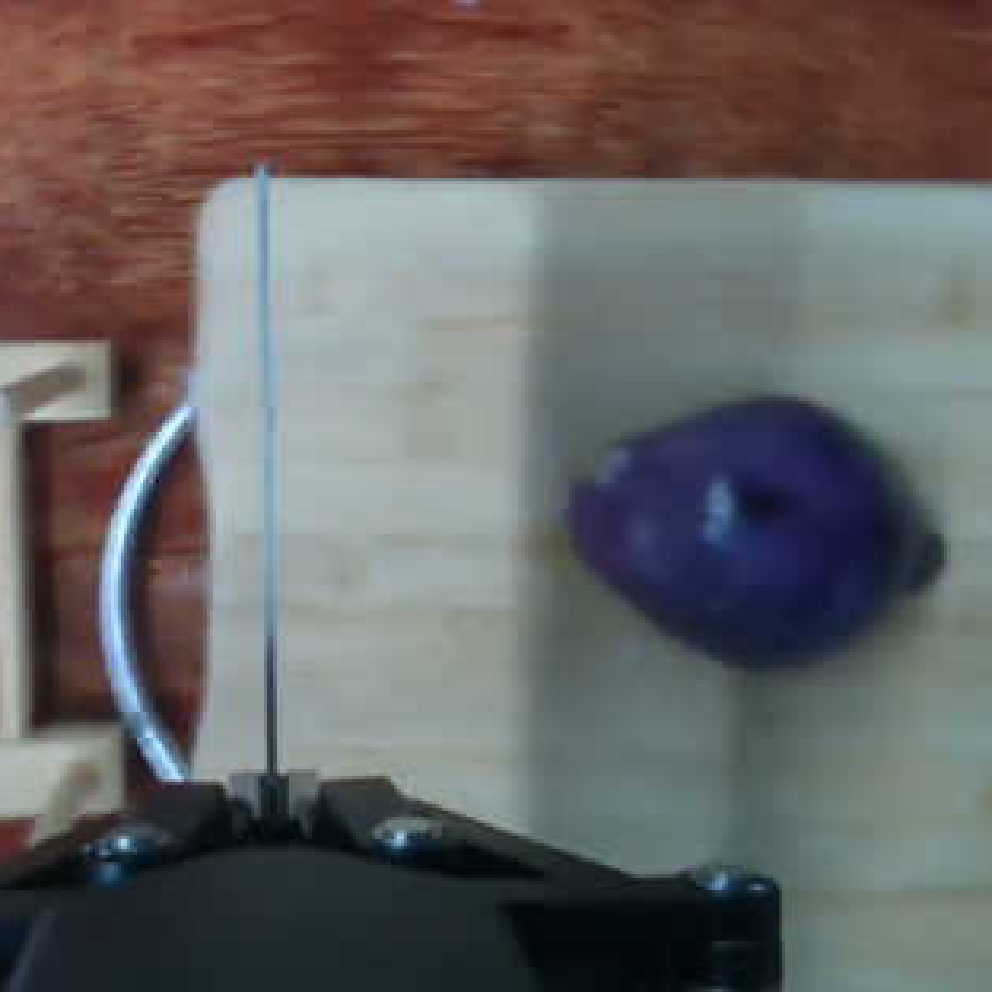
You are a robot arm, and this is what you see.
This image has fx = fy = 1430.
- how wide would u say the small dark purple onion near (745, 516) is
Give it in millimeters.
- 72 millimeters
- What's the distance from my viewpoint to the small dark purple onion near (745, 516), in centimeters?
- 36.7 centimeters
